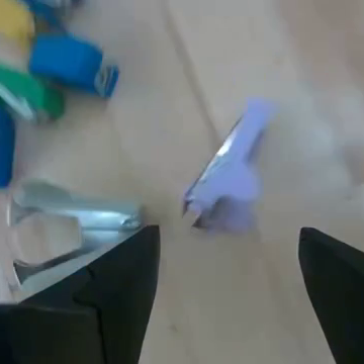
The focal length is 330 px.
Q1. In gripper coordinates, how is the lavender stapler remover at 228,181 offset from the fingertips? Tell me briefly.
A1. Should be 1 mm left, 19 mm up and 5 mm forward.

Q2. How far is the fingertip position from the silver stapler remover at 103,216? Answer in a sentence.
A2. It's 57 mm.

